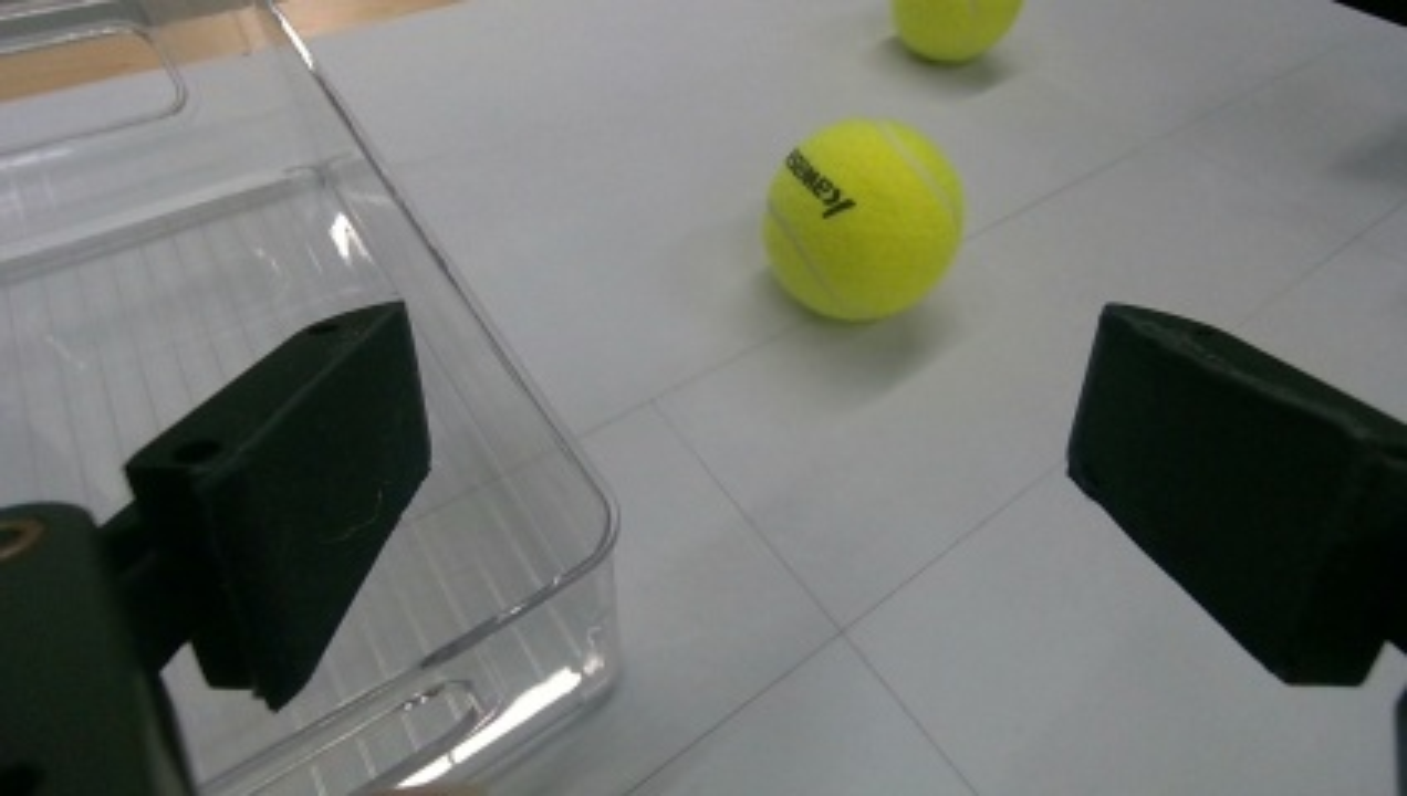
So how far away from us is the tennis ball seen at (861,223) in this picture? 21.8 centimeters
What's the grasp width for the tennis ball seen at (861,223)? 6.2 centimeters
